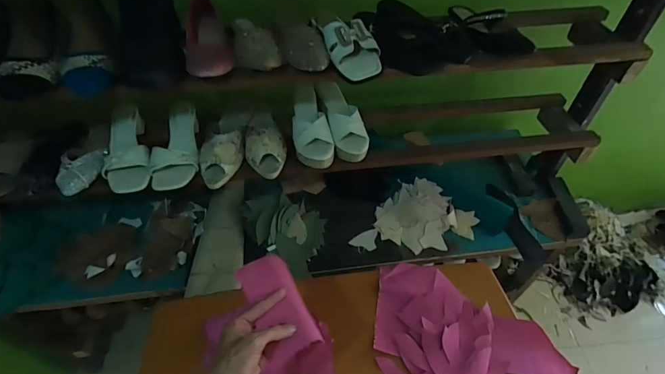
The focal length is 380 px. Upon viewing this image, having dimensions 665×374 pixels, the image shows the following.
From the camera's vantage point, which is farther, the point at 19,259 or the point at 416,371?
the point at 19,259

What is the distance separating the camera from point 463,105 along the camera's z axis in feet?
3.370

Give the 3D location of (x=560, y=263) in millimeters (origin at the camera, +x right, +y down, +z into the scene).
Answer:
(990, 334, 1654)

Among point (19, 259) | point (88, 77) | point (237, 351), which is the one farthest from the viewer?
point (19, 259)

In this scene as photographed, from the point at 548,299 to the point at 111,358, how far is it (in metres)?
1.687

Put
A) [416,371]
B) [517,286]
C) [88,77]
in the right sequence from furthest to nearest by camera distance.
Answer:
[517,286] → [416,371] → [88,77]

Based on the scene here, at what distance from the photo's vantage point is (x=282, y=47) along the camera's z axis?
2.244ft

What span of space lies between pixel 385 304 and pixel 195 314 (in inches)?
15.39

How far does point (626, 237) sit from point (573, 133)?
115.2 cm

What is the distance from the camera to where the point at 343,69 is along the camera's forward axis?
2.205ft

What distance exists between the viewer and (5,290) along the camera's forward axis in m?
0.897

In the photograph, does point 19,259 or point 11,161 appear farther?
point 19,259

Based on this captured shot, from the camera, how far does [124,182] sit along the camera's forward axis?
2.588 ft

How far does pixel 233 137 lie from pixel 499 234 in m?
0.728

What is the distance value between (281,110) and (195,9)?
11.38 inches

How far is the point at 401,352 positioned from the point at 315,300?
0.193 meters

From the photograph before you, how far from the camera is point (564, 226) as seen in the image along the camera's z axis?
1046 mm

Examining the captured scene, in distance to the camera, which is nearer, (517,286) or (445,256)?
(445,256)

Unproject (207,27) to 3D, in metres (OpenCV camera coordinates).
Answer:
(-0.253, -0.323, 0.776)

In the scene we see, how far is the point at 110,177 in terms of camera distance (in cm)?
79.4

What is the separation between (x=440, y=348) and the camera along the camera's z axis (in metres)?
0.731

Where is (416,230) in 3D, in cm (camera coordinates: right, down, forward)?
(22.3, 11.4, 101.2)

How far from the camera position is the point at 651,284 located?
5.135 feet
